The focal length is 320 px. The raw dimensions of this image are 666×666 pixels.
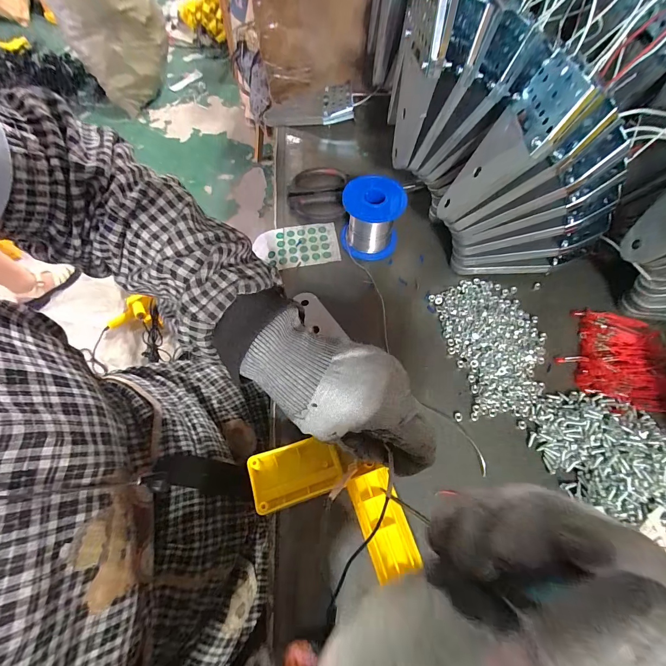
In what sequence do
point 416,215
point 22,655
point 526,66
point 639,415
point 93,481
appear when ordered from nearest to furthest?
point 22,655 → point 93,481 → point 526,66 → point 639,415 → point 416,215

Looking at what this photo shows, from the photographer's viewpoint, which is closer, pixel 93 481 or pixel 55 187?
pixel 93 481

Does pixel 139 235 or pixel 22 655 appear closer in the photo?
pixel 22 655

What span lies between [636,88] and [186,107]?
7.875 feet

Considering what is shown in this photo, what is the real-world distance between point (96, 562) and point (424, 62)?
387 mm

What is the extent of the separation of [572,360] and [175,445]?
15.80 inches

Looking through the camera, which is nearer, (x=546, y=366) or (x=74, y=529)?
(x=74, y=529)

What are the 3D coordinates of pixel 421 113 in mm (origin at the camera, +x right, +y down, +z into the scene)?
(75, -186, 275)

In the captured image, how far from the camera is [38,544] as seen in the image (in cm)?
15.1

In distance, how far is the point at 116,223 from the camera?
0.231 metres

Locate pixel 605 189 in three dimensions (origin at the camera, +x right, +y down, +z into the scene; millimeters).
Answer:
(226, -119, 269)

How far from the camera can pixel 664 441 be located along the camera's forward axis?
270 mm

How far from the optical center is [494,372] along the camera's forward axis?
0.308 m

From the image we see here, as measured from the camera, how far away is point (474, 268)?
13.97 inches

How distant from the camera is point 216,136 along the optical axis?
5.994ft

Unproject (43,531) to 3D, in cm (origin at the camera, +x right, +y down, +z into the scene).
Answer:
(-13.8, 9.4, 15.4)

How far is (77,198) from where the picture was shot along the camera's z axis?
0.223 meters

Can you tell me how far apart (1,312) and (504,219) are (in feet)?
1.211

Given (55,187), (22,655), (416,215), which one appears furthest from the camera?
(416,215)

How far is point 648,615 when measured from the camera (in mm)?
70

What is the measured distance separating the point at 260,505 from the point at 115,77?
8.853 ft

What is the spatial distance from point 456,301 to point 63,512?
0.344m

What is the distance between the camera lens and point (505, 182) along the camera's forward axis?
25.6 cm
